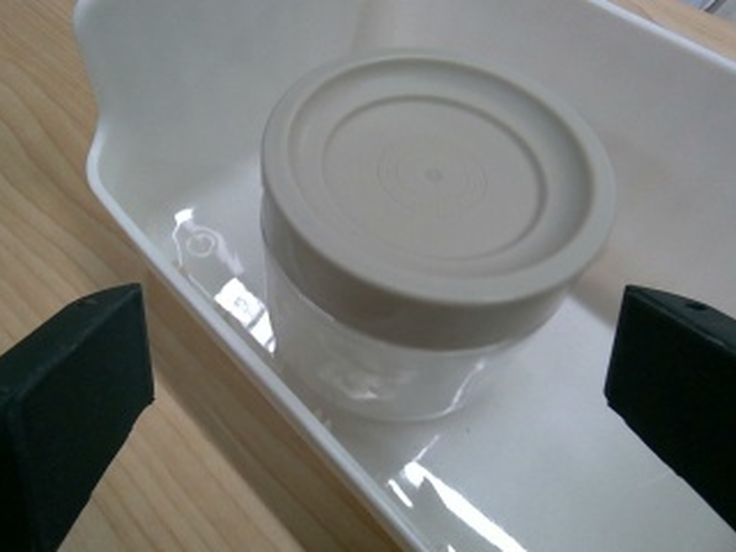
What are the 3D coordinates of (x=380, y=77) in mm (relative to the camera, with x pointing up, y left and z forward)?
(52, -3, 130)

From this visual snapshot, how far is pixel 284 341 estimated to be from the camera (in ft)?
0.53

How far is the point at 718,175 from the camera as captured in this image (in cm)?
16.1

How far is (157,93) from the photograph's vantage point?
166mm

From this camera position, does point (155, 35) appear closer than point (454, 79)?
No

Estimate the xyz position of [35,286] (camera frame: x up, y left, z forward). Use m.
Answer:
(-0.004, 0.128, 0.183)

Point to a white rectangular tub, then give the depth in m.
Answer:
(166,139), 0.181 m

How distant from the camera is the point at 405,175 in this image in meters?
0.12

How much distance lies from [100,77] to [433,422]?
0.15 meters

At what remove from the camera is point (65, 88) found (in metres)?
0.24

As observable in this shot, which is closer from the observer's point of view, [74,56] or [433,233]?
[433,233]

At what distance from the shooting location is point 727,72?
5.82 inches

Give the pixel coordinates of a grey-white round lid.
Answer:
[435, 173]

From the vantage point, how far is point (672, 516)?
6.41 inches

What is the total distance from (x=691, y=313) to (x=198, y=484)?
0.455 feet

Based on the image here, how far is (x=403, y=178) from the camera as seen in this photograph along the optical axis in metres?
0.12

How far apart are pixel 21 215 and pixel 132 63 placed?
9.5 centimetres

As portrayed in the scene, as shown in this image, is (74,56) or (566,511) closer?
(566,511)
